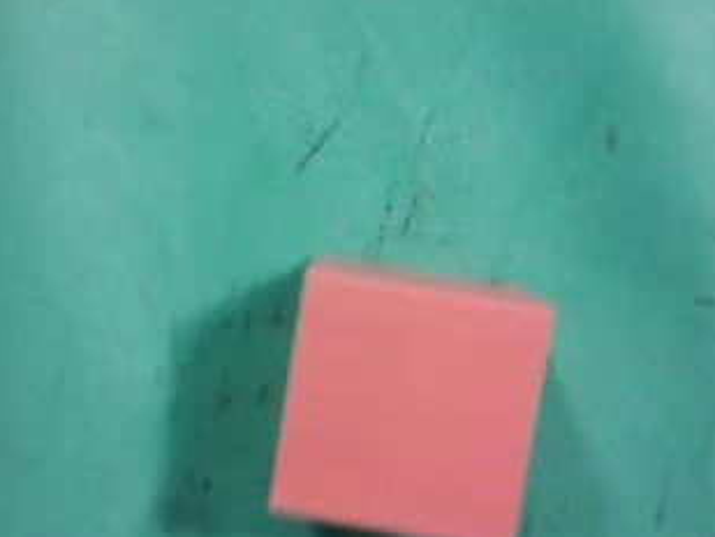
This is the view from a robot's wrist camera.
[request] Estimate the real-world distance between the point at column 688, row 390 and the cube block at column 415, row 399. Report lengths in cm.
[reply] Best guess: 5.2 cm.
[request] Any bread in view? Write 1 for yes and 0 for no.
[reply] 0
[request] Where along the depth axis is the point at column 399, row 128, counting from the camera? Report lengths in cm.
[reply] It's roughly 16.8 cm from the lens.
[request] Estimate the distance between the camera and the point at column 570, row 232. Report lengths in cm.
[reply] Close to 16.9 cm.
